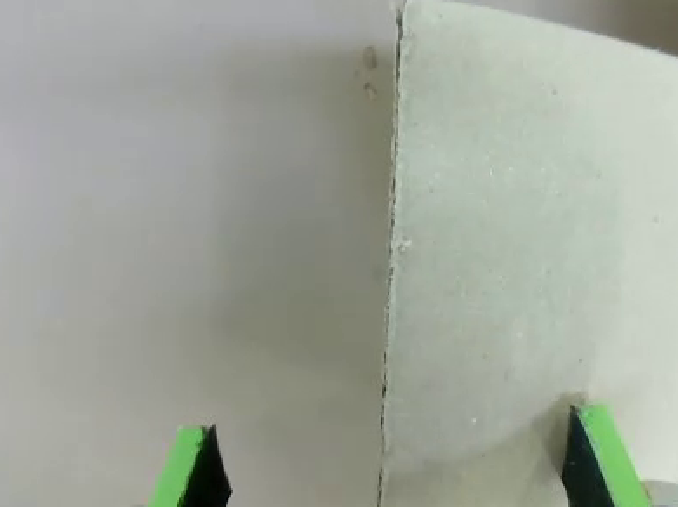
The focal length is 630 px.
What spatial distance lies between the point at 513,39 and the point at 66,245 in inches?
8.79

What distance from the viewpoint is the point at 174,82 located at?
26.2 centimetres

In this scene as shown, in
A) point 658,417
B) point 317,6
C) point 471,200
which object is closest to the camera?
point 471,200

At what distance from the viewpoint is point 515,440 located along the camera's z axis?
0.142m

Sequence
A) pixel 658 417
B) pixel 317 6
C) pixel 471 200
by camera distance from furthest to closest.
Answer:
1. pixel 317 6
2. pixel 658 417
3. pixel 471 200

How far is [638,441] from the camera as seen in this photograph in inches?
6.02

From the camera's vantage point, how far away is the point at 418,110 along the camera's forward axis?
12.5cm

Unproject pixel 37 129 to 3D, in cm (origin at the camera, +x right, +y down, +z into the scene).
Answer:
(-13.9, -5.7, 26.4)

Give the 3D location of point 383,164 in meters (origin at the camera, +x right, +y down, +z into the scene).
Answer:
(0.019, -0.038, 0.269)

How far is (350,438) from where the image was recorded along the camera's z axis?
28.9 cm

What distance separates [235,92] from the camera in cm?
26.3

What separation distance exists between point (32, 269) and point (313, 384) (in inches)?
5.66

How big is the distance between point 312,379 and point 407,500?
14.8 cm

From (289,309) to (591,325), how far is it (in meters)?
0.160

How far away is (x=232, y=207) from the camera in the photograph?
27.1 centimetres

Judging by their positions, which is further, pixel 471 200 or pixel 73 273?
pixel 73 273

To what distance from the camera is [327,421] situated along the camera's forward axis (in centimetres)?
28.8

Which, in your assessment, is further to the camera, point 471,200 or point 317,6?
point 317,6

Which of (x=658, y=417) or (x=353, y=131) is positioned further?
(x=353, y=131)

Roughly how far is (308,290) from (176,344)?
0.066m

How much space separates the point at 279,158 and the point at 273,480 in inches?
6.03

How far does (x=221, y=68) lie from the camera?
0.261 meters

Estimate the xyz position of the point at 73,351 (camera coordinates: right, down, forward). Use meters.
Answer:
(-0.127, 0.047, 0.282)
